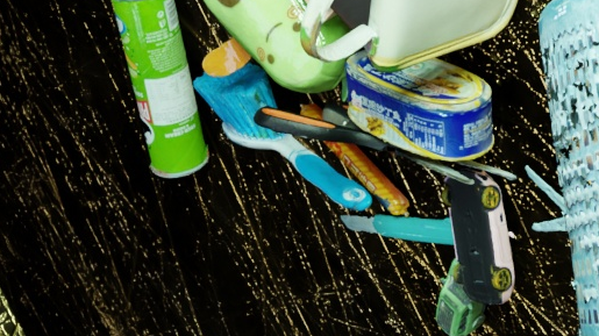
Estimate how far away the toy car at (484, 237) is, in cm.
91.8
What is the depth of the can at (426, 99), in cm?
87.5
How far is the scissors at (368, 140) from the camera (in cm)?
90.5
